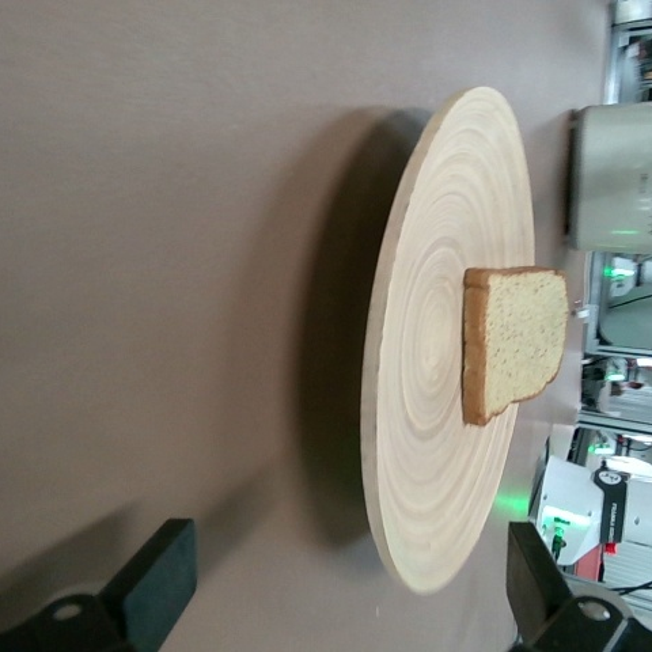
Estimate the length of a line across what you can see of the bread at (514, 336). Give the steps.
Physical size ≈ 10.5 cm
Opposite edges: (514, 401), (516, 268)
Size in the image = √((516 − 514)² + (401 − 268)²) = 133 px
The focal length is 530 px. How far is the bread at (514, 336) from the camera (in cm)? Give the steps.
Depth = focal length × physical size / size in the image = 530 × 10.5 / 133 = 41.8 cm
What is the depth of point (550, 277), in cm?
42.2
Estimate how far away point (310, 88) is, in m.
0.21
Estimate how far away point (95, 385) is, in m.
0.14
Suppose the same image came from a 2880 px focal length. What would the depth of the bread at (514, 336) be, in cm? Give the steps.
Depth = focal length × physical size / size in the image = 2880 × 10.5 / 133 = 227.4 cm
